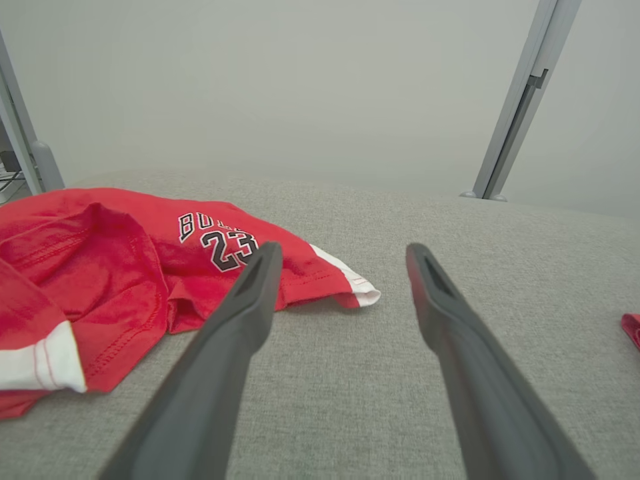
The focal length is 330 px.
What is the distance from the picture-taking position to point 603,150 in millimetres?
597

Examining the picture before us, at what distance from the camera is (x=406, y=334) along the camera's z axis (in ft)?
0.700

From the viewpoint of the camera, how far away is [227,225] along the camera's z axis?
0.828ft

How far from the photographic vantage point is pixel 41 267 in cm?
20.5

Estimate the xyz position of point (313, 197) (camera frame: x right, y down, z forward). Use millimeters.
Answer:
(-8, -49, 376)

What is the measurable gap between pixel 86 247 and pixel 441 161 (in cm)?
62.4

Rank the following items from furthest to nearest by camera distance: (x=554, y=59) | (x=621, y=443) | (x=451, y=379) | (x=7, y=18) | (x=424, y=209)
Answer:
1. (x=7, y=18)
2. (x=554, y=59)
3. (x=424, y=209)
4. (x=621, y=443)
5. (x=451, y=379)

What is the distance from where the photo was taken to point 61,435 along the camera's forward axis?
0.166 meters

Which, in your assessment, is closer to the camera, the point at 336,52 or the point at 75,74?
the point at 336,52

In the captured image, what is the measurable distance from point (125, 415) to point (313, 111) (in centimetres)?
58.8

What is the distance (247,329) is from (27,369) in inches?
5.85

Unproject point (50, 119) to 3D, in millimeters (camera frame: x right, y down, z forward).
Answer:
(-579, -259, 731)

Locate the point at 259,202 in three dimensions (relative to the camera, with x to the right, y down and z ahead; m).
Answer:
(-0.065, -0.041, 0.360)

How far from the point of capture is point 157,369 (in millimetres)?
195

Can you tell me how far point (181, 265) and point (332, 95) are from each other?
19.69 inches

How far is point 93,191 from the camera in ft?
0.798

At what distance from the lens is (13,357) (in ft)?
0.542

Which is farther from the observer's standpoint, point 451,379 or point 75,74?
point 75,74

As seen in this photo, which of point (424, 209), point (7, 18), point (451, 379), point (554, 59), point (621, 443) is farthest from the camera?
point (7, 18)

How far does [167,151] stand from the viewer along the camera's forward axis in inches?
29.05

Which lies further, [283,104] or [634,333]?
[283,104]

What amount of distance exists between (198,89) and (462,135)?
53.1cm

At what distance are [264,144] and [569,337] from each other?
0.628m
